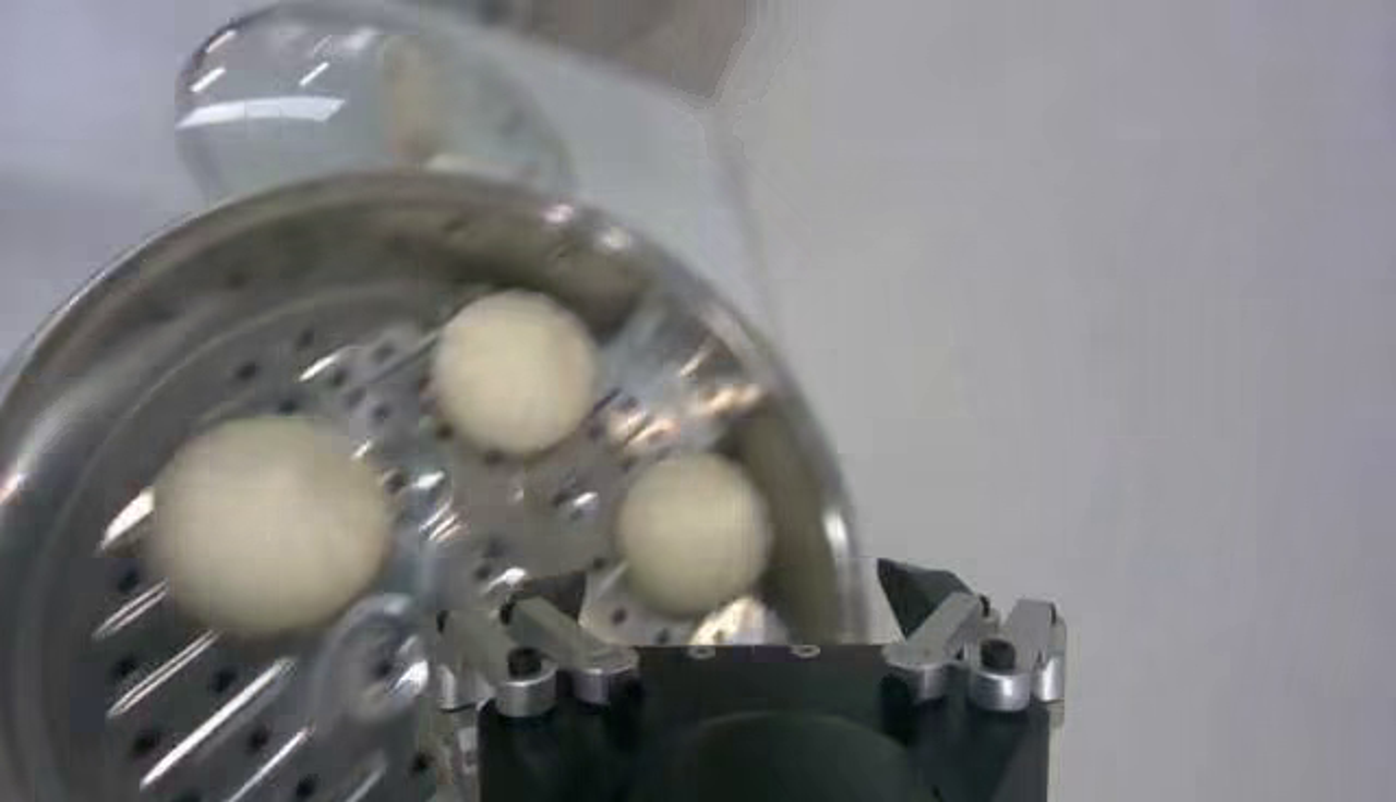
(1) In this image, is the baozi @ (694, 530) narrower than 20 cm? Yes or no?
Solution: yes
